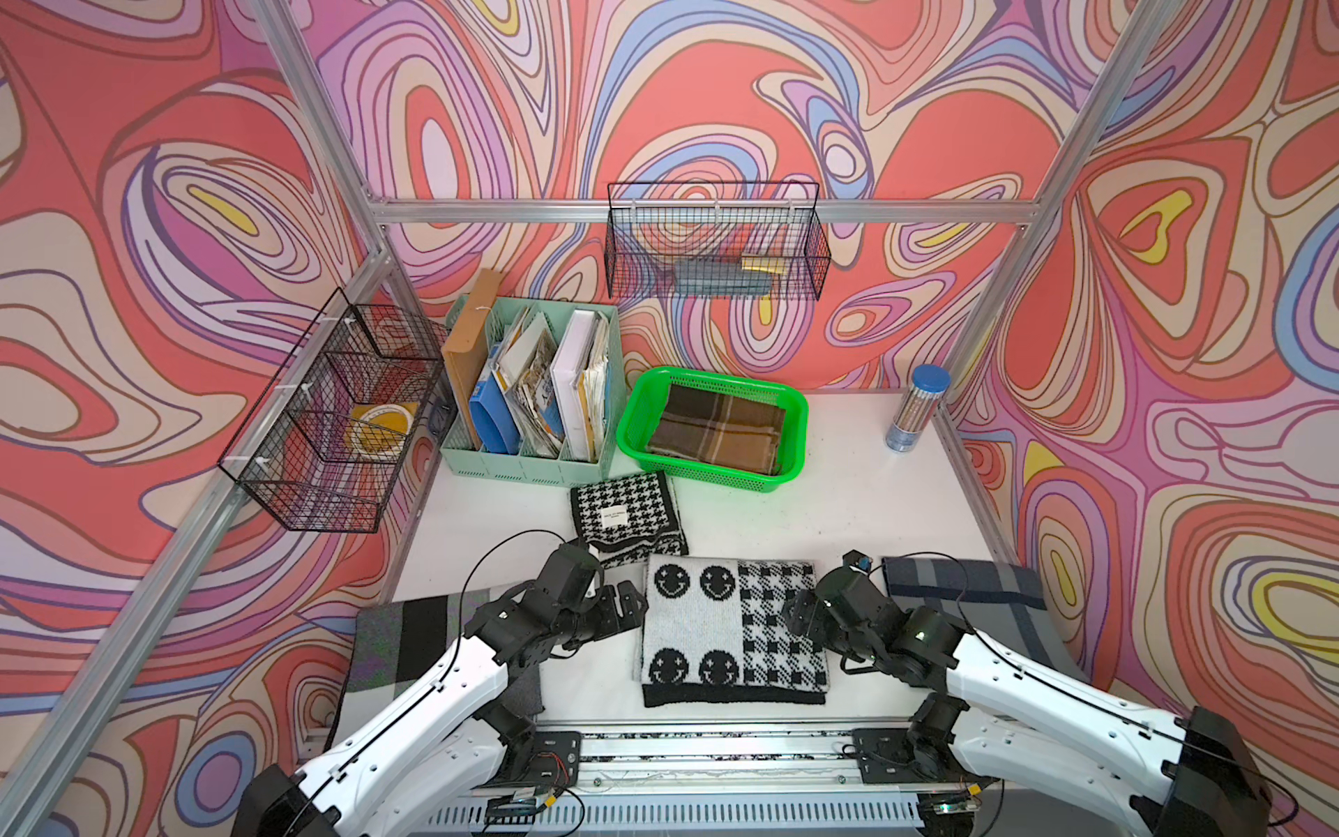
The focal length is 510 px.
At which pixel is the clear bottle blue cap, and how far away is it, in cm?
(930, 381), 98.1 cm
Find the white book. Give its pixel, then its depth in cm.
(580, 364), 90.6 cm
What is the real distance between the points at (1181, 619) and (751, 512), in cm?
62.9
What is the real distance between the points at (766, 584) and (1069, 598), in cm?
51.6
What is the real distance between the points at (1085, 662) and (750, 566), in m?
0.568
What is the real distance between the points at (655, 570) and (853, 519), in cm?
41.4
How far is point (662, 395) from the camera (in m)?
1.149
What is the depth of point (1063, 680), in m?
0.498
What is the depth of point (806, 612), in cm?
74.7
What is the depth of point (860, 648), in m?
0.652
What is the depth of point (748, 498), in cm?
103.4
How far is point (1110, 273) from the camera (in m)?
0.779
